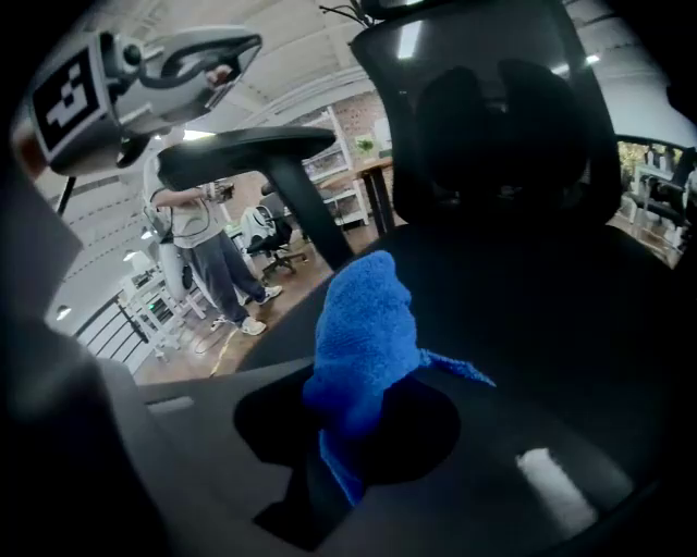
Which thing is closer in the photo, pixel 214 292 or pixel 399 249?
pixel 399 249

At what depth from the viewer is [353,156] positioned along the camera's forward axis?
2452 millimetres

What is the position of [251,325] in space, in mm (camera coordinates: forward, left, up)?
(1077, 735, -361)

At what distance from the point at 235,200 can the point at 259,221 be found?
7.892 ft

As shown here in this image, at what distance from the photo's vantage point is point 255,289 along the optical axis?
1.314 meters

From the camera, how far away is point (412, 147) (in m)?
0.253

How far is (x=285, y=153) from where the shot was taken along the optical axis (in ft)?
0.619

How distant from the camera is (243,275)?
119.2cm

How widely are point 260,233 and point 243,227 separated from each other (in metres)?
0.236

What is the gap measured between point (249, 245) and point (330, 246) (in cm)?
176.1

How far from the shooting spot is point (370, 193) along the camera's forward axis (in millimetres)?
1256

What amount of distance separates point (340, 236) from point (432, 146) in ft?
0.778

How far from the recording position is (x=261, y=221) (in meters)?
1.572

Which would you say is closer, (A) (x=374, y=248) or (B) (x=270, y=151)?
(B) (x=270, y=151)

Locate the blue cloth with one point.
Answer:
(365, 325)

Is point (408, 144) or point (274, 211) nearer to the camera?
point (408, 144)

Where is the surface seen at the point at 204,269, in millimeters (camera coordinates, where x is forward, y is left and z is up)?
(879, 974, 50)

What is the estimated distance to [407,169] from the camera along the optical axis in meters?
0.286
